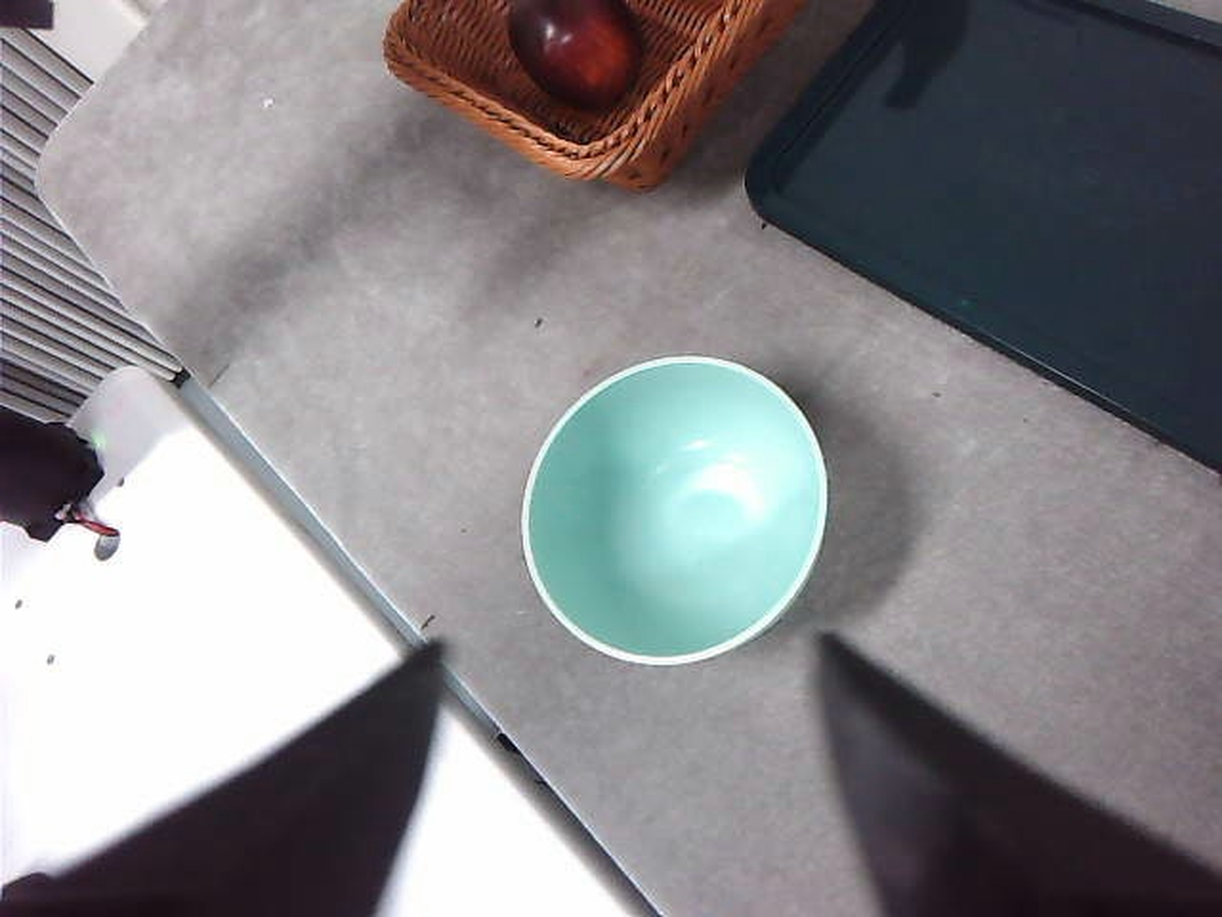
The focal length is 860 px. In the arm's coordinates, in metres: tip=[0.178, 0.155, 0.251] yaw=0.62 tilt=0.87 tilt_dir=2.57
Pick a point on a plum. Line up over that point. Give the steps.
Plum: at (573, 48)
Going straight down, the gripper lands at: (870, 776)
Offset right in the picture: about -0.098 m
Offset up in the picture: about 0.333 m
Picture right, in the arm's axes = (cos(yaw), sin(yaw)) = (cos(0.62), sin(0.62)) = (0.814, 0.581)
Picture up, in the arm's axes = (-sin(yaw), cos(yaw)) = (-0.581, 0.814)
Move = offset right * picture right + offset up * picture up = -0.098 * (0.814, 0.581) + 0.333 * (-0.581, 0.814) = (-0.273, 0.214) m
Target = tip + move = (0.178, 0.155) + (-0.273, 0.214) = (-0.095, 0.369) m
Length of the move = sqrt((-0.273)^2 + 0.214^2) = 0.347 m
Already lined up (within 0.02 m)? 0.347 >= 0.02, so no
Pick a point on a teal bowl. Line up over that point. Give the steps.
Teal bowl: at (674, 507)
Going straight down, the gripper lands at: (870, 776)
Offset right in the picture: about -0.069 m
Offset up in the picture: about 0.110 m
Picture right, in the arm's axes = (cos(yaw), sin(yaw)) = (cos(0.62), sin(0.62)) = (0.814, 0.581)
Picture up, in the arm's axes = (-sin(yaw), cos(yaw)) = (-0.581, 0.814)
Move = offset right * picture right + offset up * picture up = -0.069 * (0.814, 0.581) + 0.110 * (-0.581, 0.814) = (-0.120, 0.049) m
Target = tip + move = (0.178, 0.155) + (-0.120, 0.049) = (0.058, 0.204) m
Length of the move = sqrt((-0.120)^2 + 0.049^2) = 0.130 m
Already lined up (within 0.02 m)? 0.130 >= 0.02, so no
